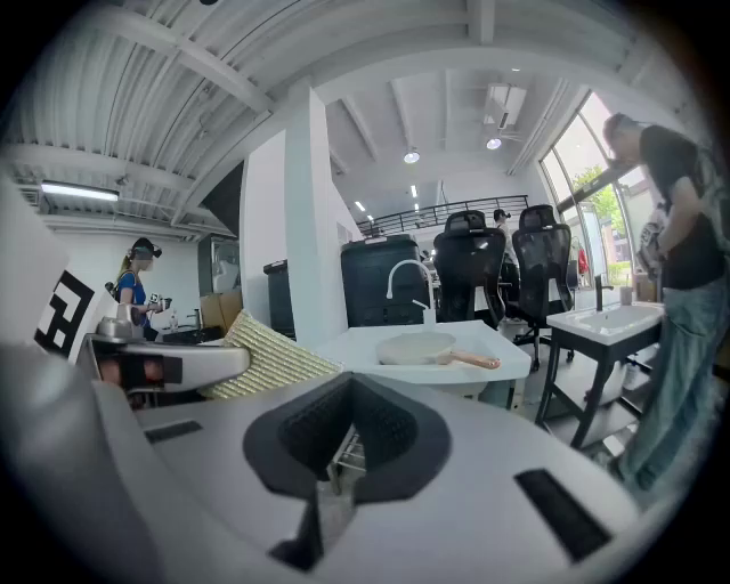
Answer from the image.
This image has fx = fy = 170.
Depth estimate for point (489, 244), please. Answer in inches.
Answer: 36.8 inches
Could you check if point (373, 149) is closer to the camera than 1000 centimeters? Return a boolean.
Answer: True
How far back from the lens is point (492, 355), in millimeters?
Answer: 428 millimeters
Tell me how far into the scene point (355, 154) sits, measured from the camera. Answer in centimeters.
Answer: 459.7 centimeters
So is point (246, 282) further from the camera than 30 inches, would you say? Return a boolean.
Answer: True
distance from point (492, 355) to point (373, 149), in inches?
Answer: 236.6 inches
